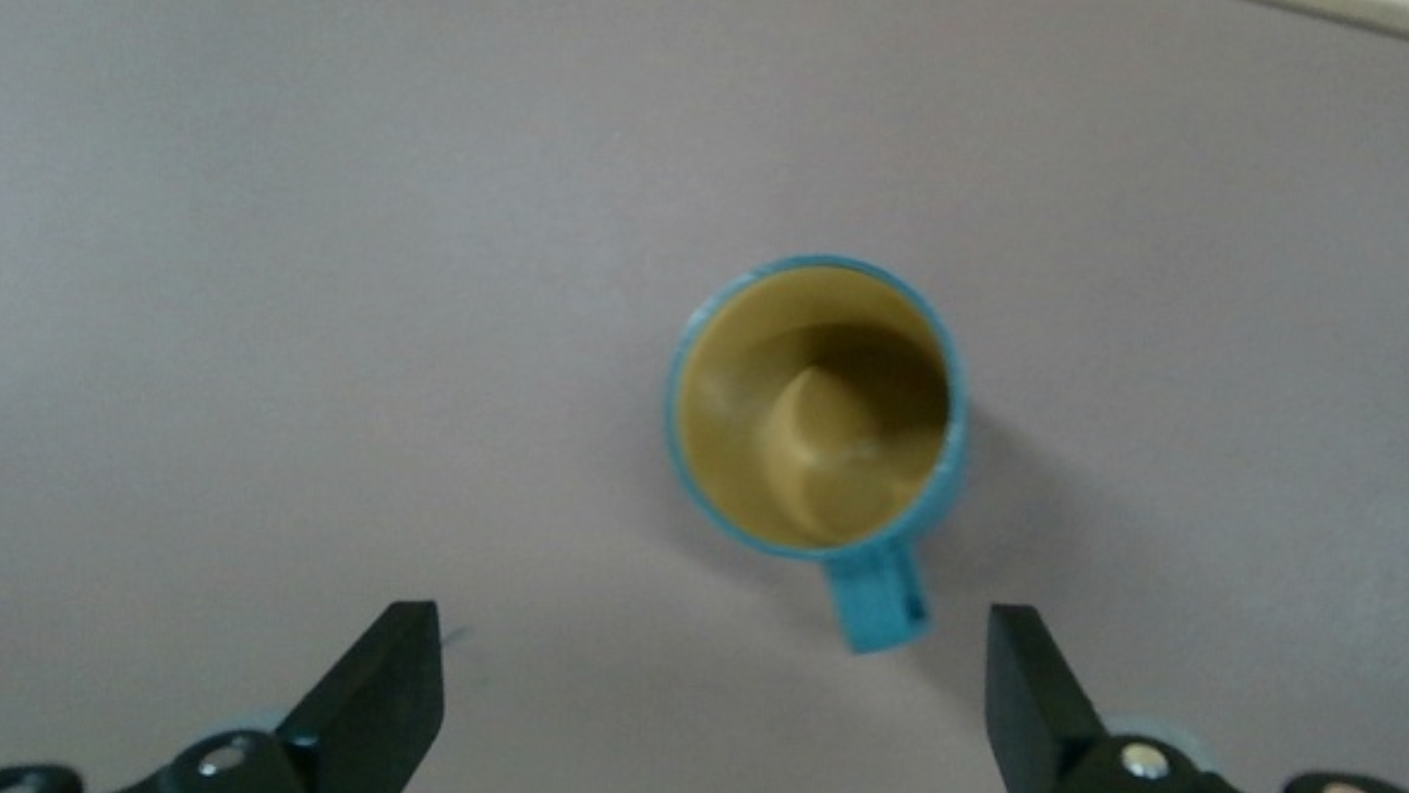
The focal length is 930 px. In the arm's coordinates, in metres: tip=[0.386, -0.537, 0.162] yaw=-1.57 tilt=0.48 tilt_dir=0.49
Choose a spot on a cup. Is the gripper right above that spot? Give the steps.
Cup: pixel (815, 410)
Where the gripper would land: (861, 639)
Offset right in the picture ≈ -0.013 m
Offset up in the picture ≈ 0.081 m
Picture right, in the arm's axes = (cos(yaw), sin(yaw)) = (cos(-1.57), sin(-1.57)) = (0.001, -1.000)
Picture up, in the arm's axes = (-sin(yaw), cos(yaw)) = (1.000, 0.001)
Move = offset right × picture right + offset up × picture up = -0.013 × (0.001, -1.000) + 0.081 × (1.000, 0.001) = (0.081, 0.013) m
Target = tip + move = (0.386, -0.537) + (0.081, 0.013) = (0.467, -0.524) m
Length of the move = √(0.081² + 0.013²) = 0.082 m
Lined up (within 0.02 m)? 0.082 ≥ 0.02, so no
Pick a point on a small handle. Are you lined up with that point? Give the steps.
Small handle: pixel (873, 583)
Where the gripper would land: (861, 639)
Offset right in the picture ≈ 0.017 m
Offset up in the picture ≈ 0.015 m
Picture right, in the arm's axes = (cos(yaw), sin(yaw)) = (cos(-1.57), sin(-1.57)) = (0.001, -1.000)
Picture up, in the arm's axes = (-sin(yaw), cos(yaw)) = (1.000, 0.001)
Move = offset right × picture right + offset up × picture up = 0.017 × (0.001, -1.000) + 0.015 × (1.000, 0.001) = (0.015, -0.017) m
Target = tip + move = (0.386, -0.537) + (0.015, -0.017) = (0.401, -0.554) m
Length of the move = √(0.015² + (-0.017)²) = 0.023 m
Lined up (within 0.02 m)? 0.023 ≥ 0.02, so no
